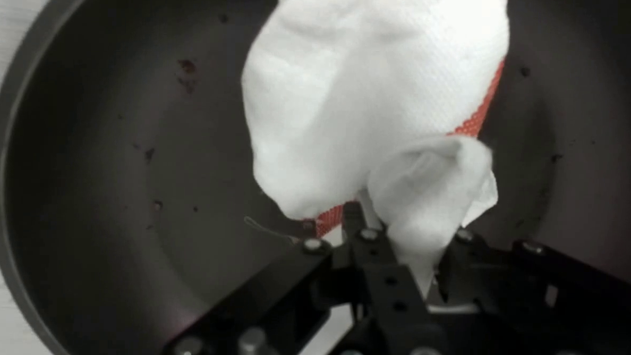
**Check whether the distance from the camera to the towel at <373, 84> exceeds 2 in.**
yes

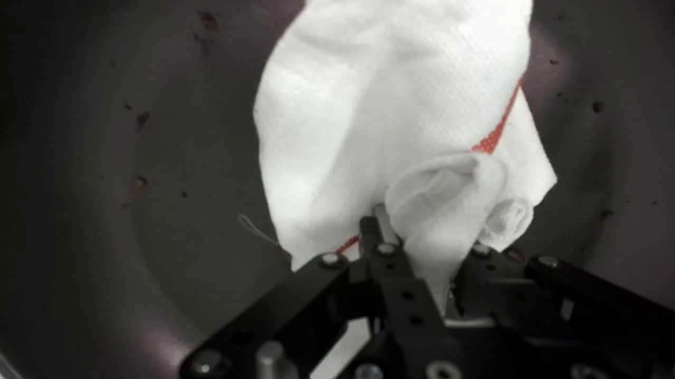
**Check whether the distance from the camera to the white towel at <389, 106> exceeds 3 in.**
yes

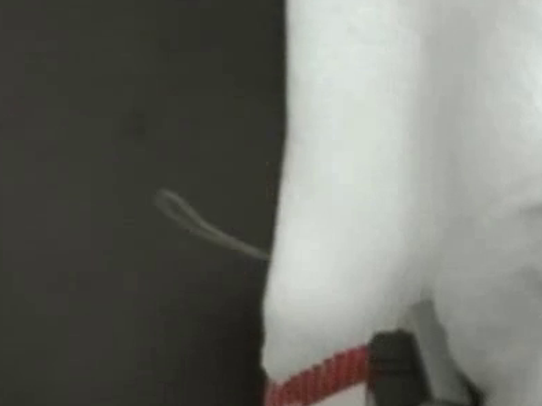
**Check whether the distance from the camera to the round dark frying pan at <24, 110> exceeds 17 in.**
no

